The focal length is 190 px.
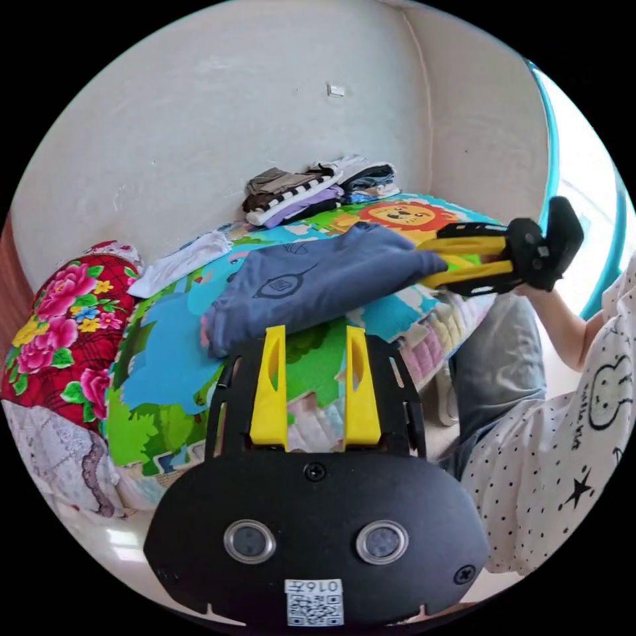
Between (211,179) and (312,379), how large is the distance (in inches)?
39.84

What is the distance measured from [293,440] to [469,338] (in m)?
0.519

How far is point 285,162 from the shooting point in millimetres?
762

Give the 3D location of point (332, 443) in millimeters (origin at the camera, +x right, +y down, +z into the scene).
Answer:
(17, 161, 220)

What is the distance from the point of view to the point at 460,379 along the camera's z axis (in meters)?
0.430

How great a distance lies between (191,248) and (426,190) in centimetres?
193.8

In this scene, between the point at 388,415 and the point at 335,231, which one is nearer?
the point at 388,415

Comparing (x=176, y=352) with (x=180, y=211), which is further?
(x=180, y=211)

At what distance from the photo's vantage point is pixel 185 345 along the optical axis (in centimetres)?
31.0

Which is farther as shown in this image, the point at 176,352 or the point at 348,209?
the point at 348,209

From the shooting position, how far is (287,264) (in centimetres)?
37.8

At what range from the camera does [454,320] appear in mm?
298

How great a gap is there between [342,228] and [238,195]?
645mm

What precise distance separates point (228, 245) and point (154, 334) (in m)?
0.395

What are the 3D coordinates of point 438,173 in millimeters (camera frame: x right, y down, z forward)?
(1061, -1328, 1120)

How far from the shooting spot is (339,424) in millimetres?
223

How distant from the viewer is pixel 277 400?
0.074 meters

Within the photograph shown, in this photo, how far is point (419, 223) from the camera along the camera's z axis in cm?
51.2

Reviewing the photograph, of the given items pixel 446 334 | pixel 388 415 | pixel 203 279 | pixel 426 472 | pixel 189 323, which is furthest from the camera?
pixel 203 279

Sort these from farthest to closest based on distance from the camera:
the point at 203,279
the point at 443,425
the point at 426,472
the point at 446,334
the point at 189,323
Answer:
the point at 443,425
the point at 203,279
the point at 189,323
the point at 446,334
the point at 426,472

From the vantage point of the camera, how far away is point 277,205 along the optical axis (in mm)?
639

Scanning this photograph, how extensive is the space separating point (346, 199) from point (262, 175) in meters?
0.456

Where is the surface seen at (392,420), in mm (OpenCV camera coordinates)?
(29, 38, 65)
